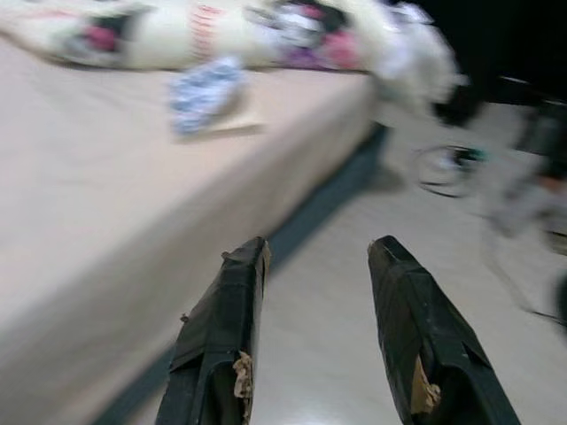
Give me the depth of the spot at pixel (93, 251). Answer in centimeters.
Answer:
Around 45 cm
depth check: the spot at pixel (144, 361) beyond the spot at pixel (78, 309)? Yes or no?
Answer:
Yes
I want to know how far the spot at pixel (203, 184) is from the camera. Answer in centimeters.
Answer:
Around 53 cm
Compared with the spot at pixel (528, 279), is the spot at pixel (135, 235) closer to the camera? Yes or no?
Answer:
Yes
What depth would a depth sensor at the camera report for the spot at pixel (365, 114) in centimeters?
Answer:
Around 81 cm
